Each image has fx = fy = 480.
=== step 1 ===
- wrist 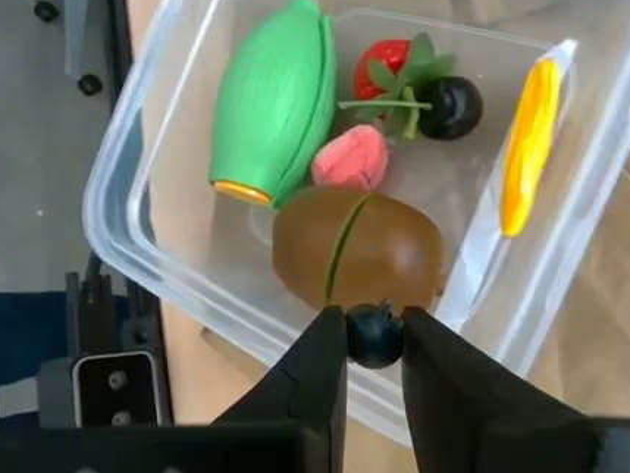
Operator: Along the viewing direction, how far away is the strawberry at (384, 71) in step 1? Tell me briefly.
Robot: Roughly 6.9in from the viewpoint.
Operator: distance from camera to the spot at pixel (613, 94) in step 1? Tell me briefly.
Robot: The spot at pixel (613, 94) in step 1 sits about 6.6in away.
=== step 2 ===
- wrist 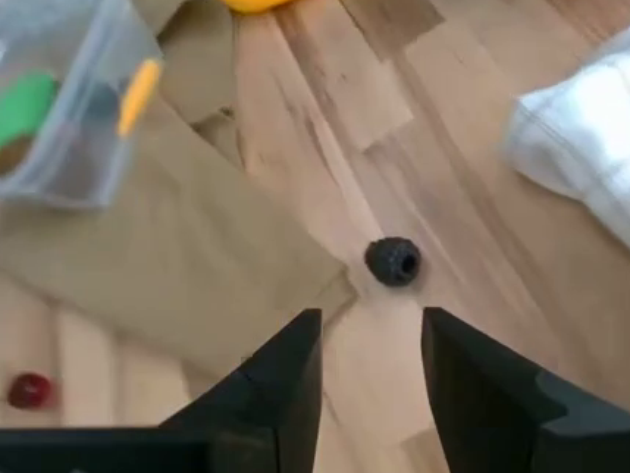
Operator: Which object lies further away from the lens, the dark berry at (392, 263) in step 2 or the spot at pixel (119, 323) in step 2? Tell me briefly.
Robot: The spot at pixel (119, 323) in step 2 is the more distant one.
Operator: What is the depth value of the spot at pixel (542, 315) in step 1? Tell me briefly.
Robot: 6.6in or so.
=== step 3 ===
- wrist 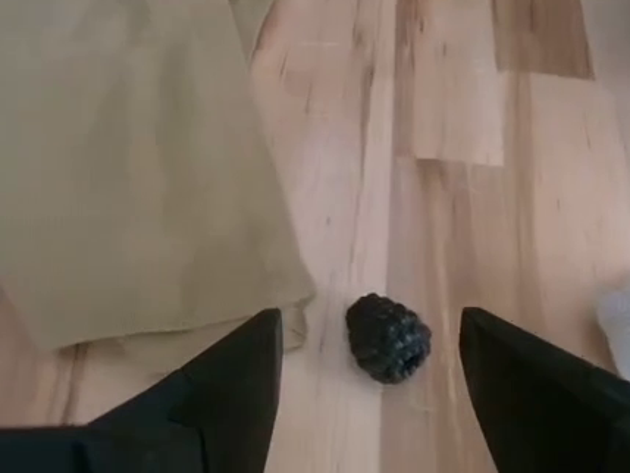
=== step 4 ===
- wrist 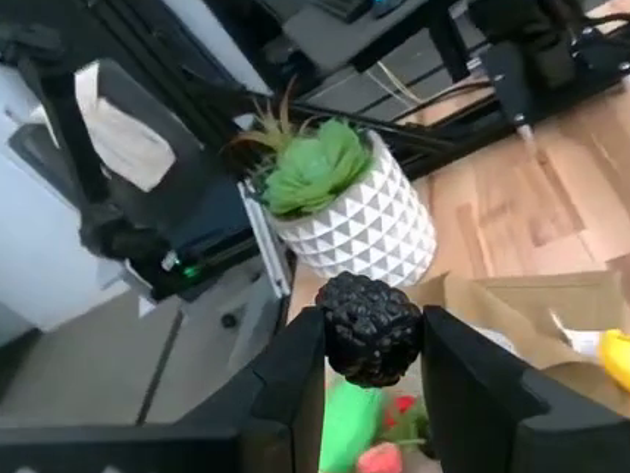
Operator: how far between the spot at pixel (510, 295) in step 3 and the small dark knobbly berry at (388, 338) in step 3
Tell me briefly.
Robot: I'd say 2.1in.
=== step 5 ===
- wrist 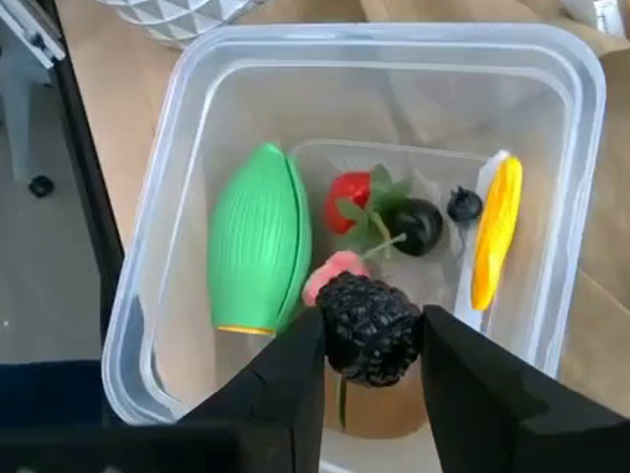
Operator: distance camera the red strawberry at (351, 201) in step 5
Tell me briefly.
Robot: I'd say 8.2in.
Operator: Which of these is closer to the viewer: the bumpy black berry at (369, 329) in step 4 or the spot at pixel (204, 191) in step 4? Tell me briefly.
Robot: That's the bumpy black berry at (369, 329) in step 4.
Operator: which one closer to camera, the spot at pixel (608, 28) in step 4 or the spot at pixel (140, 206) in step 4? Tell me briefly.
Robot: The spot at pixel (608, 28) in step 4 is closer.
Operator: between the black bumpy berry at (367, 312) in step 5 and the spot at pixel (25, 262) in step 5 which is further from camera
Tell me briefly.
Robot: The spot at pixel (25, 262) in step 5 is the more distant one.
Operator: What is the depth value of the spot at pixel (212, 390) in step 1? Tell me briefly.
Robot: Roughly 9.2in from the viewpoint.
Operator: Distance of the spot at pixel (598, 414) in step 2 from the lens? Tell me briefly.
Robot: Close to 2.3in.
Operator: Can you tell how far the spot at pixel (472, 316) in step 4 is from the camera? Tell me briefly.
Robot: The depth is 15.0in.
